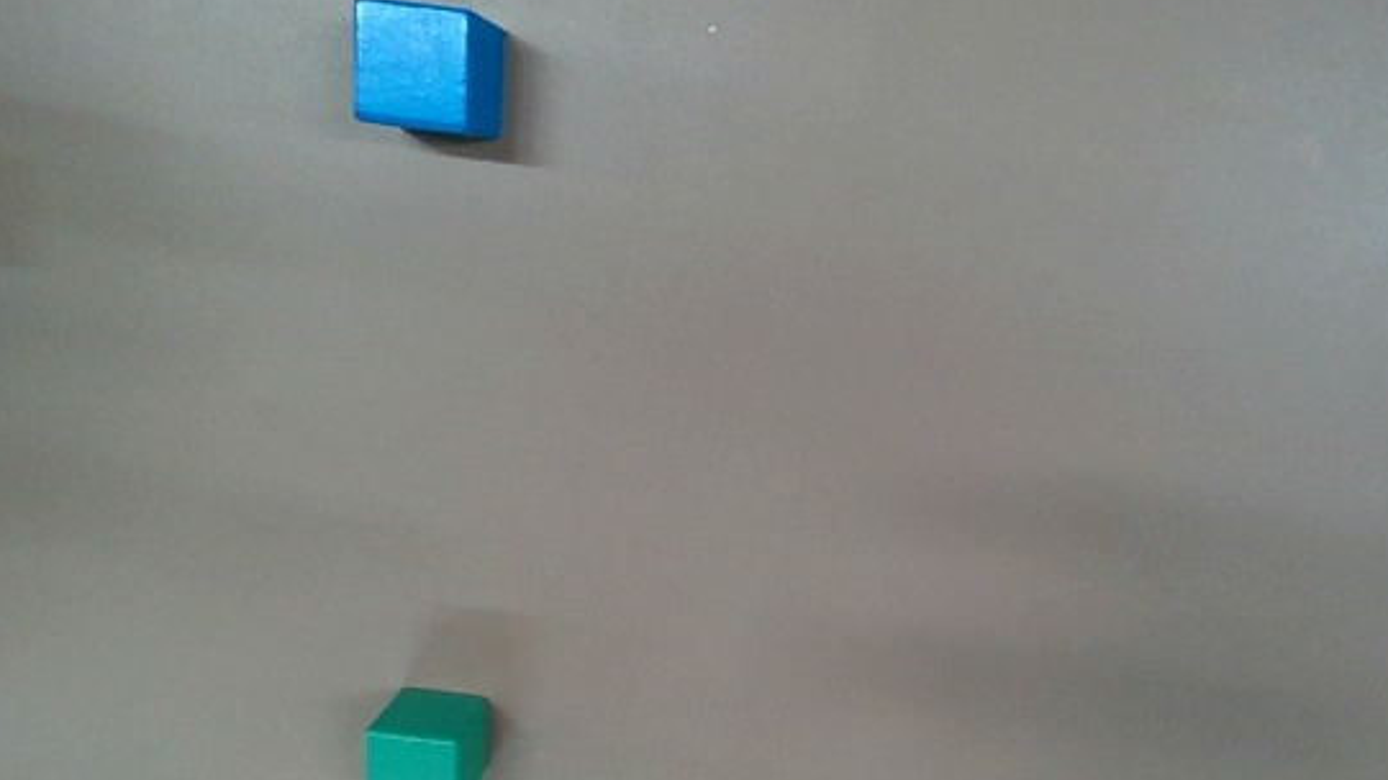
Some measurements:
After a vertical flip of this frame, where would the blue block at (x=424, y=57) appear: left or right?
a) right b) left
Answer: b
If air were blown at the blue block at (x=424, y=57) from the photo's middle outward, which way would the blue block at (x=424, y=57) be pushed, right or left?
a) left b) right
Answer: a
